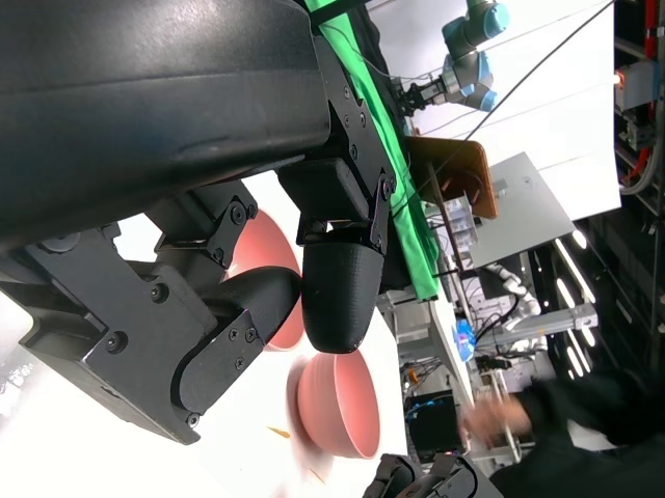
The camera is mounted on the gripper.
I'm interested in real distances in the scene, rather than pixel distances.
- the point at (398, 260)–the point at (283, 432) distance: 77 centimeters.
- estimated depth of the point at (421, 164): 125 centimeters.
- farther object (the point at (586, 286) | the point at (283, 432)): The point at (586, 286).
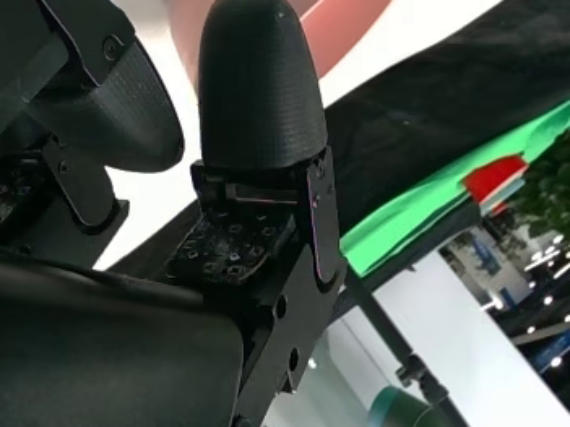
- the point at (366, 106)–the point at (460, 117) distance: 14 centimeters.
- estimated depth of the point at (561, 330): 439 centimeters.
- farther object (the point at (460, 117) | the point at (465, 328)): The point at (465, 328).
